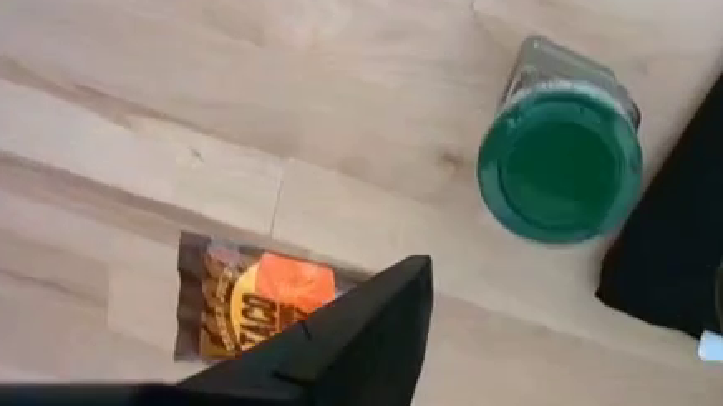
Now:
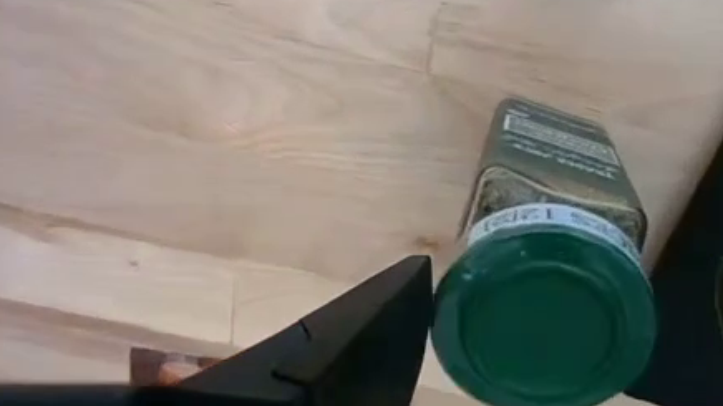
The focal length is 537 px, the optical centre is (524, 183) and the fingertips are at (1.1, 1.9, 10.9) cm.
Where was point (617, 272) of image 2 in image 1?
[619, 134]
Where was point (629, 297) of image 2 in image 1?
[626, 151]
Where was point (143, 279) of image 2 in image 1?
[203, 168]
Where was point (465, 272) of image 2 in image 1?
[509, 121]
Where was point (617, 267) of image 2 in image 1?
[619, 130]
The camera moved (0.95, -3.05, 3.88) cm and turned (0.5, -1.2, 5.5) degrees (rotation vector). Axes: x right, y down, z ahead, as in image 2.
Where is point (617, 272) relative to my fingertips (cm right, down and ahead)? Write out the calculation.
Same point in image 1: (619, 134)
Lens distortion: small
Corrected for the turn = (619, 134) rotated by (-0.5, 1.2, -5.5) degrees = (626, 129)
Shift in y = 129 - 272 = -143 px
Pixels from centre = 129 - 183 = -54 px
Depth = (focal length · move down - pixels from centre · move ahead) / shift = (537 · (-3.05) - (-54) · 3.88) / (-143) = (-1637.85 - (-209.52)) / (-143) = -1428.33 / (-143) = 10.0 cm
Right of the camera = (x - centre x) · depth / focal length = (617 - 524) · 10.0 / 537 = 1.7 cm
Down from the camera = (y - centre y) · depth / focal length = (272 - 183) · 10.0 / 537 = 1.7 cm
Offset = (right, down, depth) - fingertips = (1.7, 1.7, 10.0) - (1.1, 1.9, 10.9) = (0.6, -0.2, -0.9) cm
Between the fingers? yes
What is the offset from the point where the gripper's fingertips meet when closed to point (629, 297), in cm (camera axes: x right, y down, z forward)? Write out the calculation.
Same point in image 1: (626, 151)
Lens distortion: small
Corrected for the turn = (626, 151) rotated by (-0.5, 1.2, -5.5) degrees = (634, 145)
Shift in y = 145 - 297 = -152 px
Pixels from centre = 145 - 183 = -38 px
Depth = (focal length · move down - pixels from centre · move ahead) / shift = (537 · (-3.05) - (-38) · 3.88) / (-152) = (-1637.85 - (-147.44)) / (-152) = -1490.41 / (-152) = 9.8 cm
Right of the camera = (x - centre x) · depth / focal length = (629 - 524) · 9.8 / 537 = 1.9 cm
Down from the camera = (y - centre y) · depth / focal length = (297 - 183) · 9.8 / 537 = 2.1 cm
Offset = (right, down, depth) - fingertips = (1.9, 2.1, 9.8) - (1.1, 1.9, 10.9) = (0.8, 0.2, -1.1) cm
Between the fingers? yes
